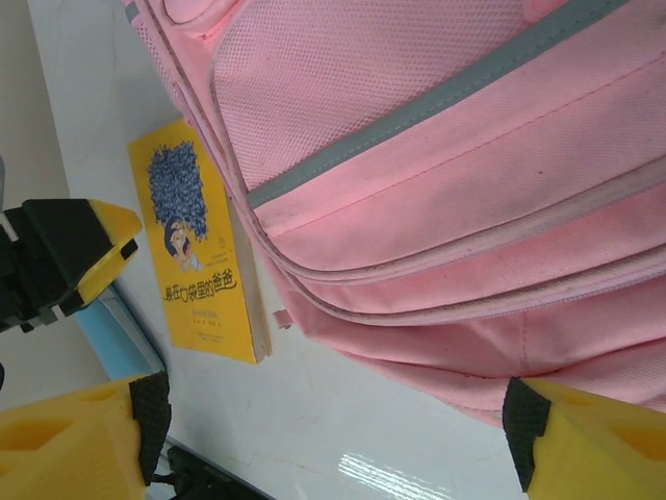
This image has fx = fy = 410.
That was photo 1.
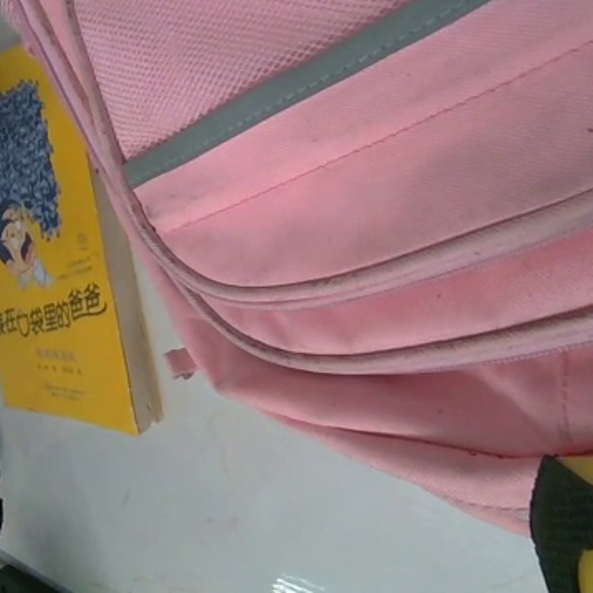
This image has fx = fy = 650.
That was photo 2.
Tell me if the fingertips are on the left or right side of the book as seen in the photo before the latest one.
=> right
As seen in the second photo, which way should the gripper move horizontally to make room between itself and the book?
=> right
